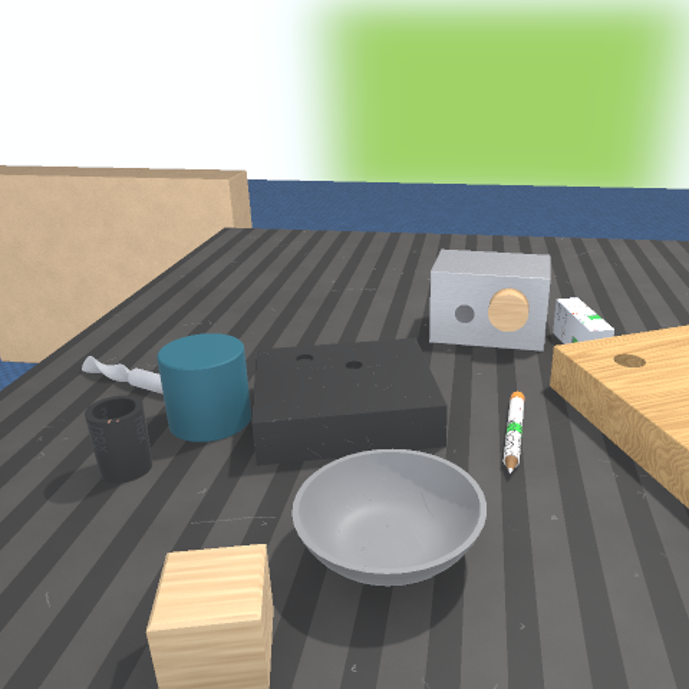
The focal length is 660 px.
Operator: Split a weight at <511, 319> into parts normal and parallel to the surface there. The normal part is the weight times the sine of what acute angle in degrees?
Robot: 0
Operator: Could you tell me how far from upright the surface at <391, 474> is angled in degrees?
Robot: 34
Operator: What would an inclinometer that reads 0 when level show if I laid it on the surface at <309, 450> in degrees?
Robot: 90
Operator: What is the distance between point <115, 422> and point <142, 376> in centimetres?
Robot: 11
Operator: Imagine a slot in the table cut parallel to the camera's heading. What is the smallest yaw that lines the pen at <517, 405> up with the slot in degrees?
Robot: 17
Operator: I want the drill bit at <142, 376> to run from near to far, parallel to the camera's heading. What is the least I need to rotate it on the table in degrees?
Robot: 58
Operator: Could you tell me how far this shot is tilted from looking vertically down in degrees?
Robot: 65
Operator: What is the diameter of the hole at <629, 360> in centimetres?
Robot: 2
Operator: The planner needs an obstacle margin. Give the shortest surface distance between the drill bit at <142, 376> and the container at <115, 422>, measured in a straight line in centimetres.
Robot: 7
